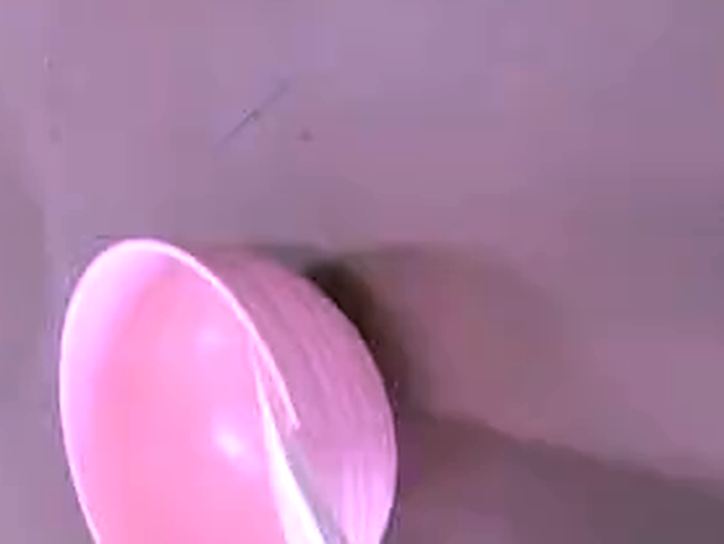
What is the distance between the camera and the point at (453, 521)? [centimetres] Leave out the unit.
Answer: 28.2
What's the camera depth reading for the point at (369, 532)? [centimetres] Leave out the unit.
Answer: 26.0
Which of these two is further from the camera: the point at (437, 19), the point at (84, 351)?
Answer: point at (84, 351)
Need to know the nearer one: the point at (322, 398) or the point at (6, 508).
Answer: point at (322, 398)
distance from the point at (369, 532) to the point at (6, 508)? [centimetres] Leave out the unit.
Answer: 31.5
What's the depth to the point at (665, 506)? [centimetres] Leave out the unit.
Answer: 23.6
